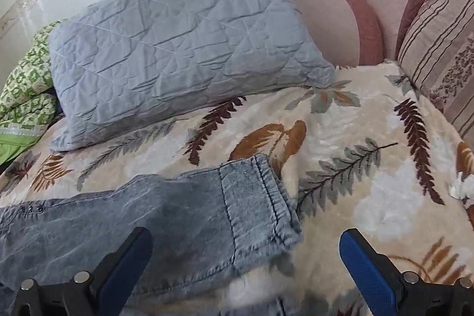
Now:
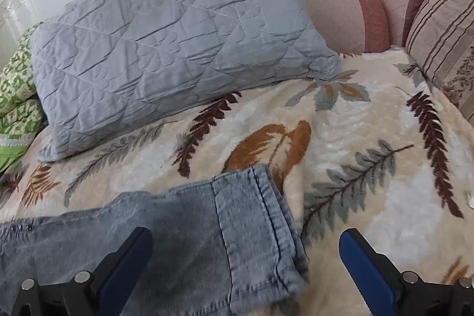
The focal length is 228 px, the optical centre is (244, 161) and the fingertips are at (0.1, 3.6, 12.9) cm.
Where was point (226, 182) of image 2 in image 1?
[232, 168]
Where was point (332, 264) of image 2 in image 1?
[324, 237]
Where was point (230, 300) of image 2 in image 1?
[234, 259]
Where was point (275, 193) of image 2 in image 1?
[274, 177]
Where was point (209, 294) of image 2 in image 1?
[214, 259]
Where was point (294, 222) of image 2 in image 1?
[290, 199]
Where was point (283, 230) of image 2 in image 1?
[280, 204]
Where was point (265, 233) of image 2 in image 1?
[265, 207]
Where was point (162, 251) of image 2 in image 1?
[173, 223]
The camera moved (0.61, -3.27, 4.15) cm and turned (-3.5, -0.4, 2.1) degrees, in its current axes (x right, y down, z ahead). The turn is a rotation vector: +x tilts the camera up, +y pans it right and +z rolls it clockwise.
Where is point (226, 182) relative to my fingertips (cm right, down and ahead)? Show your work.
Same point in image 1: (232, 168)
Lens distortion: small
Corrected for the turn = (232, 168) rotated by (3.5, 0.4, -2.1) degrees = (234, 154)
Shift in y = 154 - 182 = -28 px
Pixels from centre = 154 - 161 = -7 px
Depth = (focal length * move down - pixels from centre * move ahead) / shift = (228 * (-3.27) - (-7) * 4.15) / (-28) = (-745.56 - (-29.05)) / (-28) = -716.51 / (-28) = 25.6 cm
Right of the camera = (x - centre x) * depth / focal length = (226 - 244) * 25.6 / 228 = -2.0 cm
Down from the camera = (y - centre y) * depth / focal length = (182 - 161) * 25.6 / 228 = 2.4 cm
From the fingertips = (right, down, depth) - fingertips = (-2.0, 2.4, 25.6) - (0.1, 3.6, 12.9) = (-2.1, -1.2, 12.7) cm
Between the fingers? no
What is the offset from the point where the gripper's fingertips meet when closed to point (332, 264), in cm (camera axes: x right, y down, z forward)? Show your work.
Same point in image 1: (324, 237)
Lens distortion: too large to triangulate
Depth by eye ~ 18.7 cm
Right of the camera ~ 8.3 cm
Down from the camera ~ 9.7 cm
From the fingertips = (right, down, depth) - fingertips = (8.3, 9.7, 18.7) - (0.1, 3.6, 12.9) = (8.2, 6.1, 5.8) cm
Between the fingers? no
